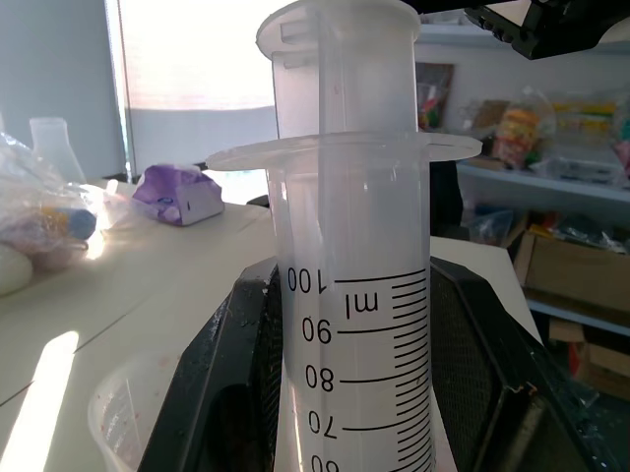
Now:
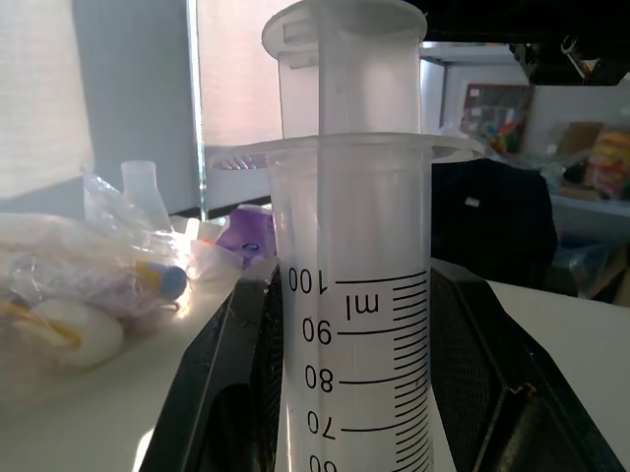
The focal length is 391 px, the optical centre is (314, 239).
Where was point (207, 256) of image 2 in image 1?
[121, 208]
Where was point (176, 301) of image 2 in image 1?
[85, 241]
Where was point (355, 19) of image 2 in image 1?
moved
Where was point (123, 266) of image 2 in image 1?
[29, 206]
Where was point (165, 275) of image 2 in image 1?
[73, 217]
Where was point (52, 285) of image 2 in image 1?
out of view
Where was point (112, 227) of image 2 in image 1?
[21, 177]
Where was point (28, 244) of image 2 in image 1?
out of view
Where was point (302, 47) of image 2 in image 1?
moved
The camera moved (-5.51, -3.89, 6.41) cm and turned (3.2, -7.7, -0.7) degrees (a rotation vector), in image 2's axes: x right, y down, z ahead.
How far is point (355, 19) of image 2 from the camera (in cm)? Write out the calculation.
Match in image 1: it moved, so can't triangulate
Estimated depth ≈ 8.1 cm
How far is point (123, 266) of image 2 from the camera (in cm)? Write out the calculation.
Match in image 1: (29, 206)
Lens distortion: small
Corrected for the turn = (29, 206) rotated by (-3.2, 7.7, 0.7) degrees = (104, 227)
Disparity in y = 227 − 266 = -39 px
Pixels from centre = 227 − 239 = -12 px
Depth = (focal length × move down − pixels from centre × move ahead) ÷ disparity = (391 × (-3.89) − (-12) × 6.41) ÷ (-39) = (-1520.99 − (-76.92)) ÷ (-39) = -1444.07 ÷ (-39) = 37.0 cm
